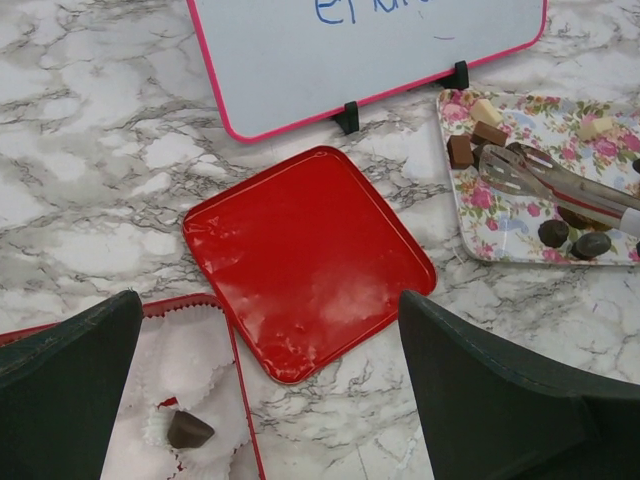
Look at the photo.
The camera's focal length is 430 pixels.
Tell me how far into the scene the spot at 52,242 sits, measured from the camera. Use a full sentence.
From where the picture was taken, the spot at 52,242 is about 36.9 cm away.
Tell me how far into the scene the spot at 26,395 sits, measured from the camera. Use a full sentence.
From where the picture was taken, the spot at 26,395 is about 7.8 cm away.
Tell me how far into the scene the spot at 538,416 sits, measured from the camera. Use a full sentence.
From where the picture was taken, the spot at 538,416 is about 7.0 cm away.
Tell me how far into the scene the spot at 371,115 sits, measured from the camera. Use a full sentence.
From where the picture was taken, the spot at 371,115 is about 49.4 cm away.
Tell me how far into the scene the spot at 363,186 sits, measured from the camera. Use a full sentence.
From where the picture was taken, the spot at 363,186 is about 44.4 cm away.
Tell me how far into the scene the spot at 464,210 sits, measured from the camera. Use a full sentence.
From where the picture was taken, the spot at 464,210 is about 45.9 cm away.
